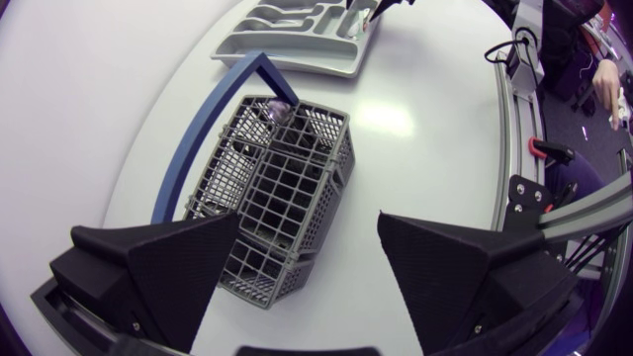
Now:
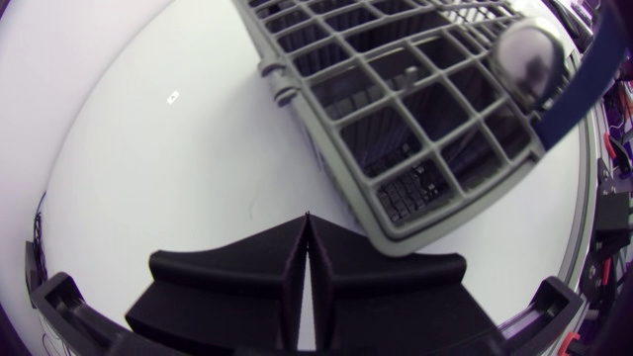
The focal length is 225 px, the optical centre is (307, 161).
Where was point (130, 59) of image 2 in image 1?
[136, 172]
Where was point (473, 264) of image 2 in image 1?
[381, 284]
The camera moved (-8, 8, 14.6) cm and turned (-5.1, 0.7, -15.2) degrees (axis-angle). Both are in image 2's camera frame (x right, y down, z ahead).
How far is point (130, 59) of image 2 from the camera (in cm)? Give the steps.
Same point in image 1: (136, 172)
Lens distortion: too large to triangulate
Depth ≈ 33.2 cm
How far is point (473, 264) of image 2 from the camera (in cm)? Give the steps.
Same point in image 1: (381, 284)
Lens distortion: too large to triangulate
Depth ≈ 12.9 cm
